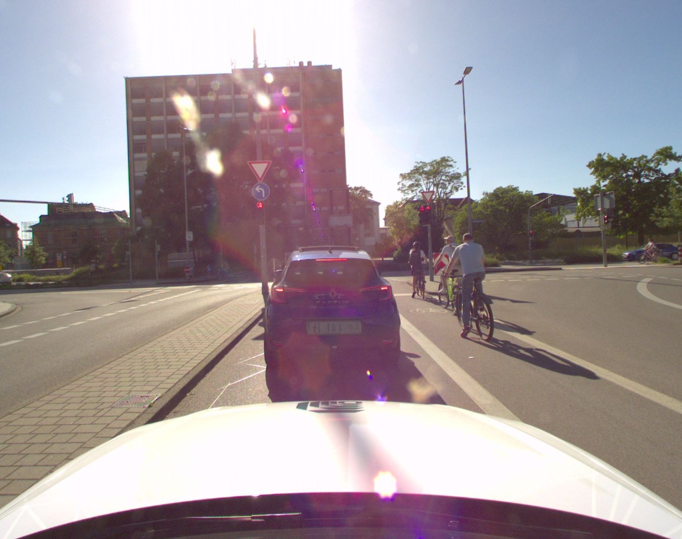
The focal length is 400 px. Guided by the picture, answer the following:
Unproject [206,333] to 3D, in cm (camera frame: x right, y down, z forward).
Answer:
(-235, 109, 694)

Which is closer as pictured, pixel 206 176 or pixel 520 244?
pixel 206 176

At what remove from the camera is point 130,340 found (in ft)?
24.0

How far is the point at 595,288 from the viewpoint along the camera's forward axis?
13816 mm

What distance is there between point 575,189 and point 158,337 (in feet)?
174

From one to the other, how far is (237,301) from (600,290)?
36.8 feet

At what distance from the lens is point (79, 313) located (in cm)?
1196

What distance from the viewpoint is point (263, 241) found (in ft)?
174

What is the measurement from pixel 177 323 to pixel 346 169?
241 feet

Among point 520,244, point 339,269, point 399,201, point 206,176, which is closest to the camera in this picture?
point 339,269

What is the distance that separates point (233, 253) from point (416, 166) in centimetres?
3389

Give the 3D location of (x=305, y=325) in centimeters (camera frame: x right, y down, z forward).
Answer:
(-44, 66, 489)

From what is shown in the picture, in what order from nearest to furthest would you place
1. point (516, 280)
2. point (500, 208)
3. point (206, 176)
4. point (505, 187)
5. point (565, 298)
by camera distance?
point (565, 298) < point (516, 280) < point (500, 208) < point (505, 187) < point (206, 176)

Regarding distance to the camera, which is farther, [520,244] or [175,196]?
[520,244]

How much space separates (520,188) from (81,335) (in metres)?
47.9

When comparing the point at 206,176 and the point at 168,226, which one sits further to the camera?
the point at 168,226

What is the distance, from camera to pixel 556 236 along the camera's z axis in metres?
47.4

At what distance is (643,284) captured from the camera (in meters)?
14.0

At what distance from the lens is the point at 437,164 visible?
64.8 meters

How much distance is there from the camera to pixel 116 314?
36.4 ft

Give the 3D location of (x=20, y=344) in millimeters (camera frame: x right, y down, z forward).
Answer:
(-6131, 1406, 7487)

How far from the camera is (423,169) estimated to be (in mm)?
68532

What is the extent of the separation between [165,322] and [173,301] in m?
5.13
